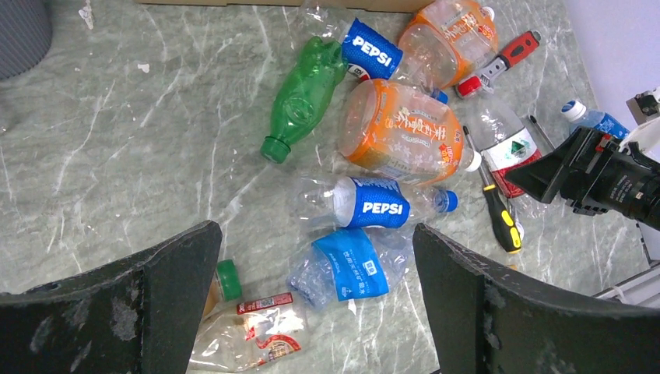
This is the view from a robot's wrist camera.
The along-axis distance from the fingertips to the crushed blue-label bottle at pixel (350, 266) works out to 8.9 cm.
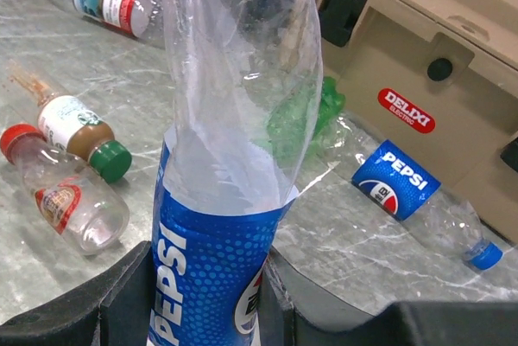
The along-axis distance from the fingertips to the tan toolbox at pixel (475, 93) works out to 26.3 cm.
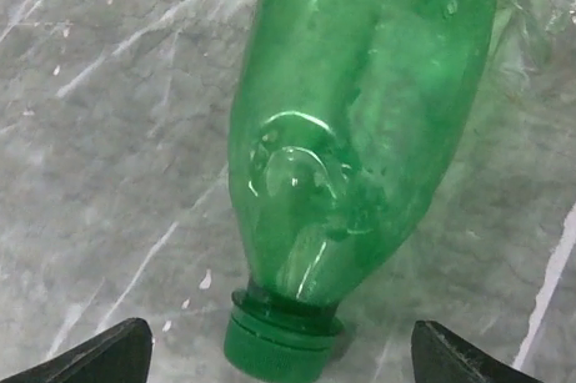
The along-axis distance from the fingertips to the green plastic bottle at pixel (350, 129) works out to 2.0 cm.
